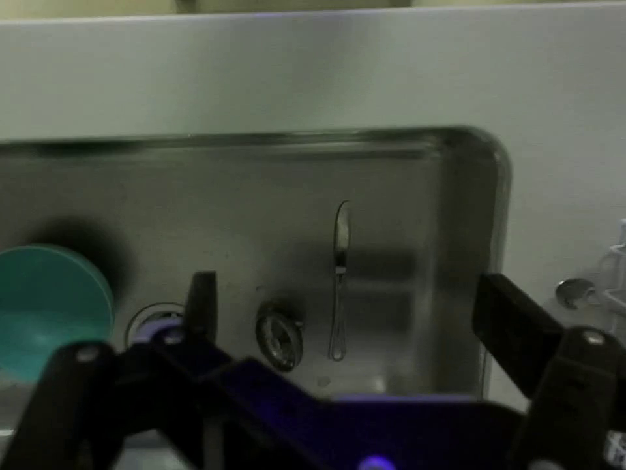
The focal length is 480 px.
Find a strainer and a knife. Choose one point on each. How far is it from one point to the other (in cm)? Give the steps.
Strainer: pixel (280, 339), depth ≈ 63.0 cm
Knife: pixel (338, 242), depth ≈ 60.2 cm
Difference across the image ≈ 14.6 cm
Depth difference = 63.0 − 60.2 = 2.8 cm
Total distance = √(difference across the image² + depth difference²) = √(14.6² + 2.8²) = 14.9 cm
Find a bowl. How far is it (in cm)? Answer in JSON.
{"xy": [35, 307], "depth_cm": 61.7}
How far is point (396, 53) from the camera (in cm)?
41.0
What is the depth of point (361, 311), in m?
0.629
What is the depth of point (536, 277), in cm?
47.1
